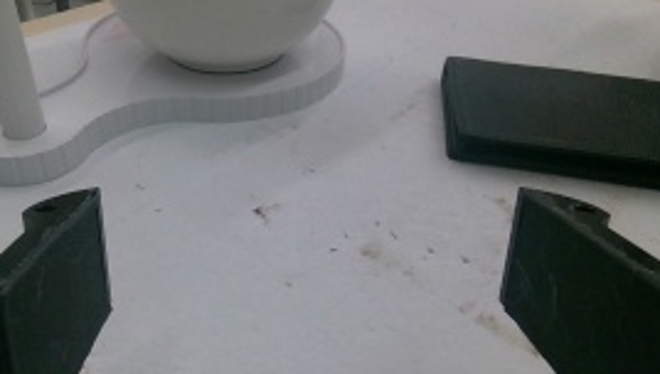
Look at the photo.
> How far is the spot at pixel (185, 70) from where the picture was taken?
Approximately 30.8 centimeters.
> The spot at pixel (97, 284) vs the spot at pixel (651, 107): is the first one nearer the camera?
Yes.
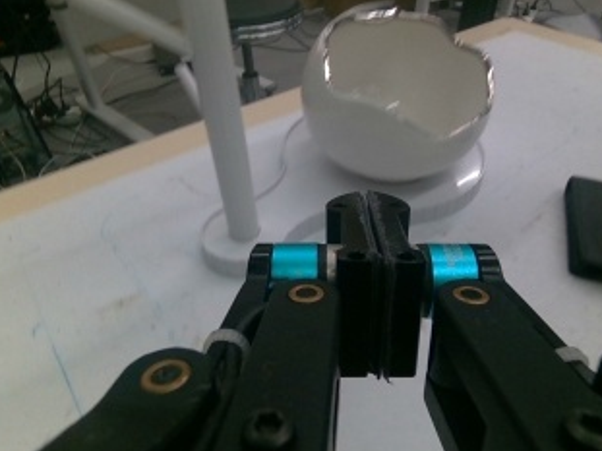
> How far is the spot at pixel (494, 289) from where the picture was taken?
Approximately 7.5 centimeters.
> The pole @ (221, 117) vs the spot at pixel (51, 74): is the first one nearer the camera?
Yes.
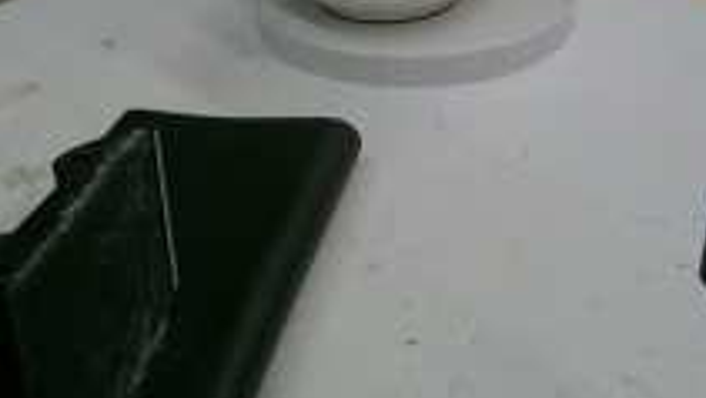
> How far is the case @ (249, 188) from where the picture was taken?
Approximately 24.1 centimeters.
> The spot at pixel (490, 68) vs the spot at pixel (266, 306): is the first one nearer the camera?
No.
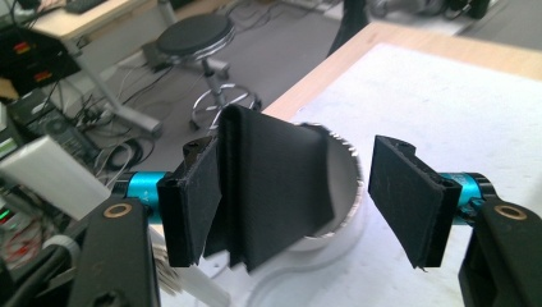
> How far is the black folded cloth @ (275, 192) from where the picture was taken?
Approximately 18.1 centimeters.
> The spot at pixel (345, 127) vs the spot at pixel (295, 97): is the first one nearer the camera?
Yes.
